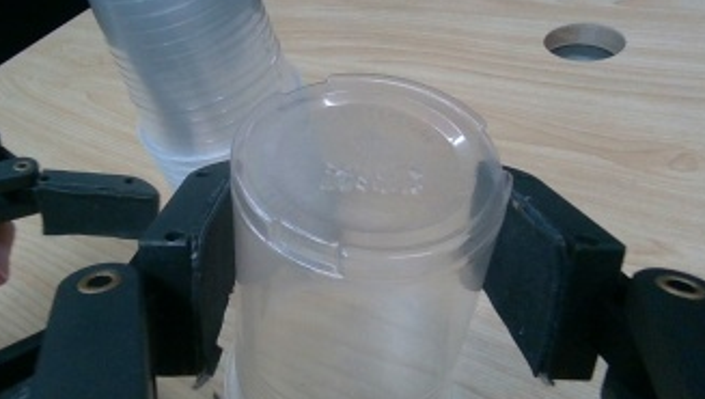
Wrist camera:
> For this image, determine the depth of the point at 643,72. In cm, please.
30.4 centimeters or so.
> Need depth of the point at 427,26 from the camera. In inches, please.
I'd say 15.1 inches.
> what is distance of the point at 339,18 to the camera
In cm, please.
About 41.9 centimeters.
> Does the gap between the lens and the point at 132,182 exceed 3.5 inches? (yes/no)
Yes.
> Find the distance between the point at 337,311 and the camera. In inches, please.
Its depth is about 3.1 inches.
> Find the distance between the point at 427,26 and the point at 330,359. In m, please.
Somewhere around 0.350 meters.
